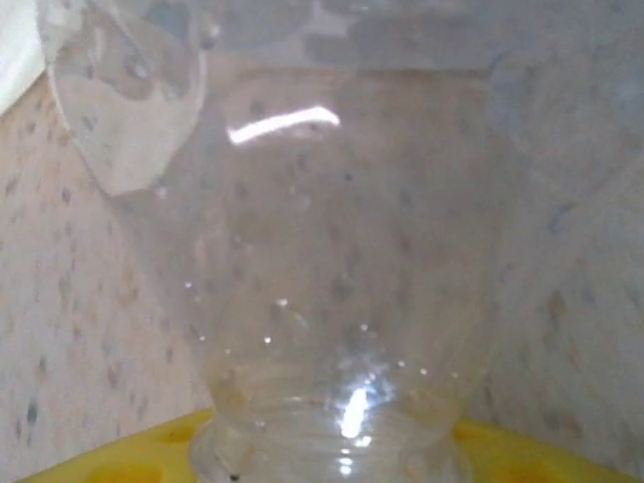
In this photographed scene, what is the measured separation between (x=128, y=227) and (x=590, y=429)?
0.320ft

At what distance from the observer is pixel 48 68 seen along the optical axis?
12.3cm

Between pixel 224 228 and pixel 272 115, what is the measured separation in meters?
0.024

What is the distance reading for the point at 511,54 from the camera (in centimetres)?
9.3

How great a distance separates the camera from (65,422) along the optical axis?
129 millimetres

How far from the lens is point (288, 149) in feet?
0.346

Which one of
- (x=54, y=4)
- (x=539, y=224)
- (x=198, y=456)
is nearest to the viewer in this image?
(x=198, y=456)

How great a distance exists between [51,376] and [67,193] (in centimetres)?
4.3

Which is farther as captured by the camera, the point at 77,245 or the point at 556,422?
the point at 77,245

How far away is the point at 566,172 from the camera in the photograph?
91mm

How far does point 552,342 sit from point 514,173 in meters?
0.029

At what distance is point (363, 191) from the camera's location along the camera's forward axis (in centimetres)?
10.2

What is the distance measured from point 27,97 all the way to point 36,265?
0.131 ft

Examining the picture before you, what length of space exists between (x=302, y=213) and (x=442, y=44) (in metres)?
0.039

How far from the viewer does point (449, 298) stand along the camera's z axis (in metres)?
0.096

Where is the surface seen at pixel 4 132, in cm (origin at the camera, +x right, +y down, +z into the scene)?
(-7.7, -2.6, 13.1)

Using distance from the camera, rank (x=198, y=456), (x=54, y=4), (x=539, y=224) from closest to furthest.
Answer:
(x=198, y=456) → (x=539, y=224) → (x=54, y=4)

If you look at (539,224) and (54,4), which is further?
(54,4)

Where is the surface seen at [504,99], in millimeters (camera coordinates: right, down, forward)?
(31, -24, 94)

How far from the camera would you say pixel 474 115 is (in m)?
0.096

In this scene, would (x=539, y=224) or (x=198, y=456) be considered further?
(x=539, y=224)

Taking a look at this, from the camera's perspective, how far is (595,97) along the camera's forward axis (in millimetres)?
89

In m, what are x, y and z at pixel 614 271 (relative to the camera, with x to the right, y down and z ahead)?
(0.047, 0.005, 0.090)
